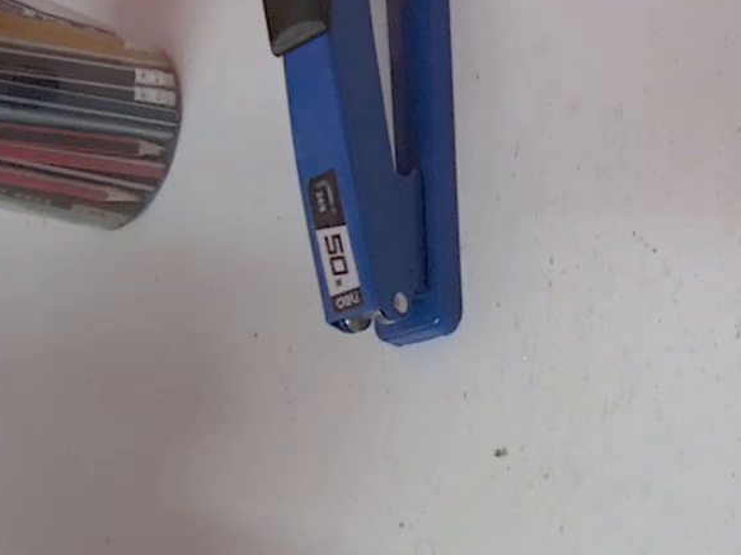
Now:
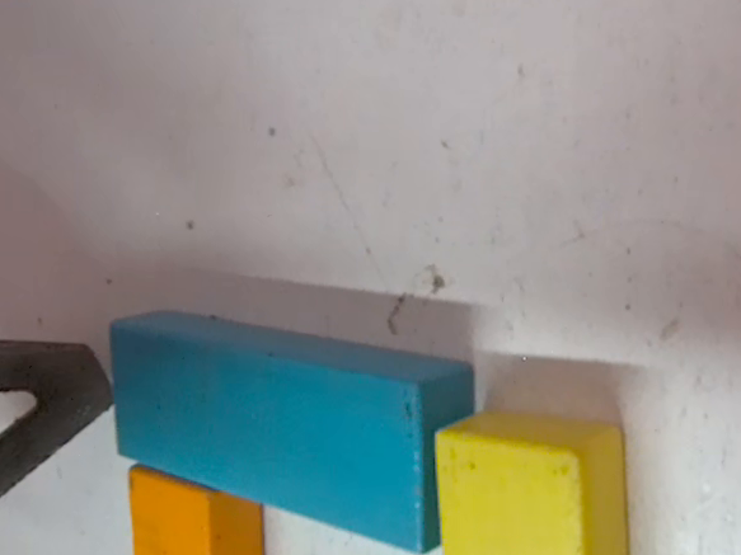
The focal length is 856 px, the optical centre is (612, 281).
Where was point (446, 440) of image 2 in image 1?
out of view
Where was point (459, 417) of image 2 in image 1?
out of view
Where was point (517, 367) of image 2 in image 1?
out of view
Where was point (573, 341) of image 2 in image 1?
out of view
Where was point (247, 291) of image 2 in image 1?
out of view
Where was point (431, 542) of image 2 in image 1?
out of view
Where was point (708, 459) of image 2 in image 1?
out of view
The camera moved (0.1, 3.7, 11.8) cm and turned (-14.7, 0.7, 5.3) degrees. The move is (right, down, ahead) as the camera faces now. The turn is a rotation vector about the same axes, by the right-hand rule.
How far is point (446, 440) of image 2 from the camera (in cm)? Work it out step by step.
Match in image 1: out of view, so can't triangulate
Depth by eye: about 14.3 cm
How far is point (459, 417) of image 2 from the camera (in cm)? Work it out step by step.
Match in image 1: out of view, so can't triangulate
Depth by eye: about 15.3 cm
